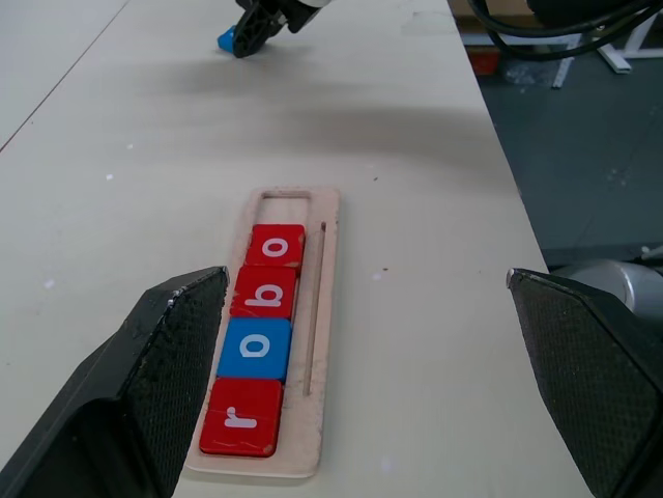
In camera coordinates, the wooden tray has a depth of 10.0 inches.
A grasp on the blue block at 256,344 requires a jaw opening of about 1.2 inches.
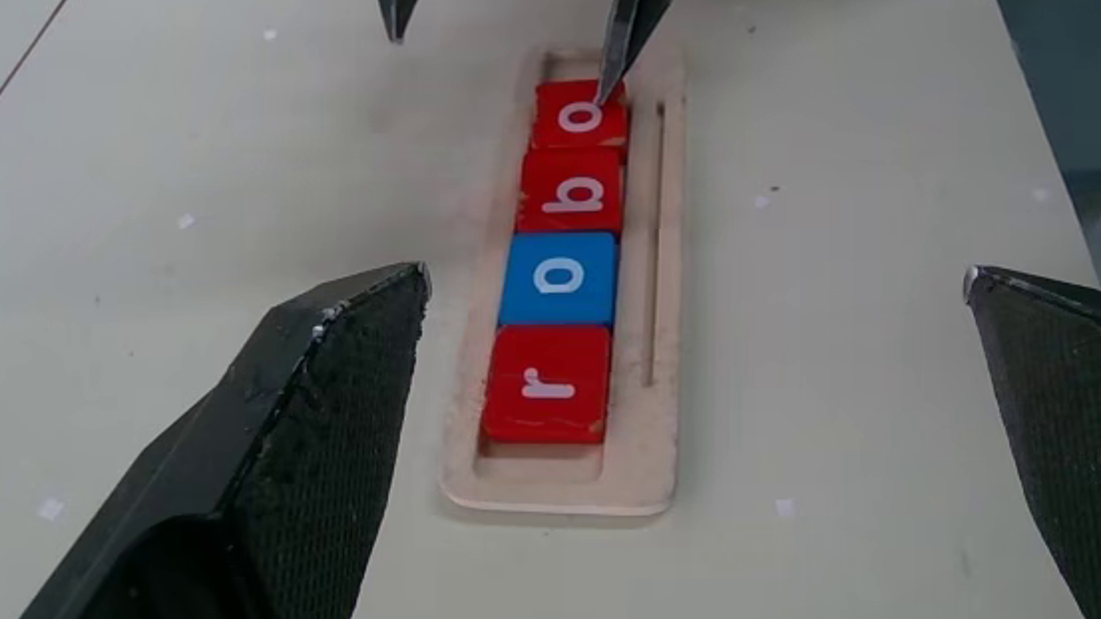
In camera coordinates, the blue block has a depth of 8.6 inches.
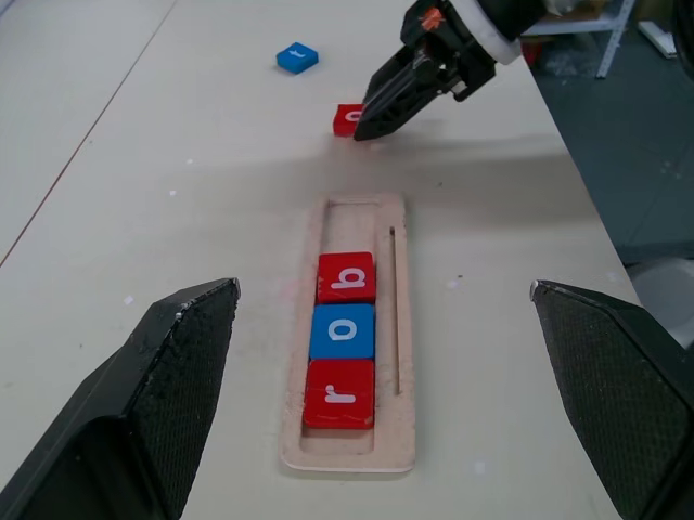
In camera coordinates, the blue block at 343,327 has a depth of 8.3 inches.
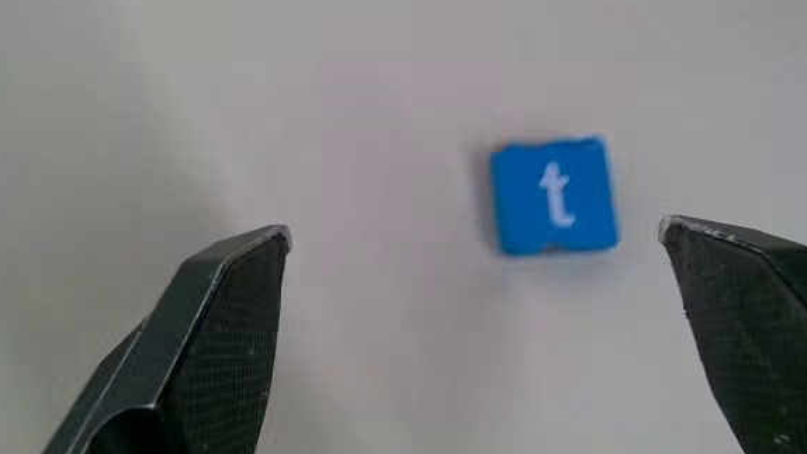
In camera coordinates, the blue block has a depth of 5.7 inches.
